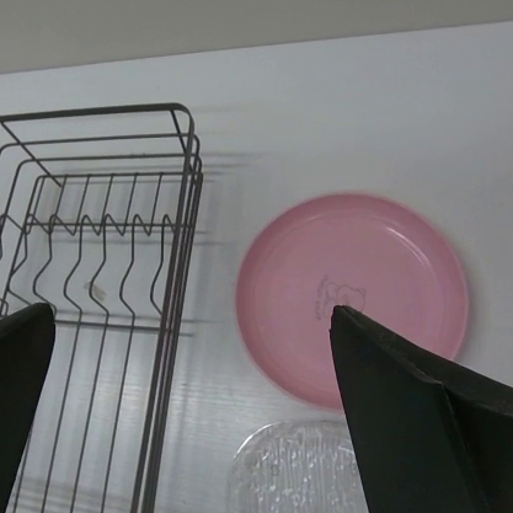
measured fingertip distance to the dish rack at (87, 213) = 43.8 cm
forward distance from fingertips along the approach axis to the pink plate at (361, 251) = 21.2 cm
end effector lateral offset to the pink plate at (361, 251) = 14.6 cm right
